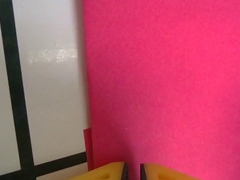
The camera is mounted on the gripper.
Are the camera and the folded pink paper sheet located at (178, 32) separated by more than 20cm? (yes/no)
Answer:
No.
Would you say pixel (4, 119) sits under 20cm away from the camera? (yes/no)
Answer:
Yes.
Please determine how far apart pixel (174, 29) and pixel (63, 34) are. Answer in centimetres. Round it. Answer in a sentence.
Answer:
I get 4cm.
How far is pixel (63, 34) from me, looking through this camera in centimetres? Round it. Answer in a sentence.
Answer:
Its depth is about 8cm.
